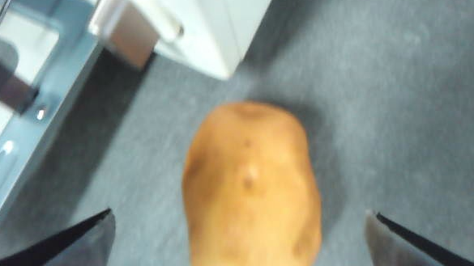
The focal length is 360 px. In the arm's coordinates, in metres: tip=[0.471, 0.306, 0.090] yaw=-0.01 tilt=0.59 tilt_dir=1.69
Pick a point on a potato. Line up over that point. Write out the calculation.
Potato: pixel (252, 203)
Going straight down, the gripper lands at: (248, 219)
Gap right in the image ~ 0.001 m
Gap up in the image ~ 0.006 m
Image right, in the arm's axes = (cos(yaw), sin(yaw)) = (cos(-0.01), sin(-0.01)) = (1.000, -0.010)
Image up, in the arm's axes = (-sin(yaw), cos(yaw)) = (0.010, 1.000)
Move = gap right * image right + gap up * image up = 0.001 * (1.000, -0.010) + 0.006 * (0.010, 1.000) = (0.001, 0.006) m
Target = tip + move = (0.471, 0.306) + (0.001, 0.006) = (0.472, 0.312) m
Distance to move = sqrt(0.001**2 + 0.006**2) = 0.006 m
Lined up already (within 0.02 m)? 0.006 < 0.02, so yes
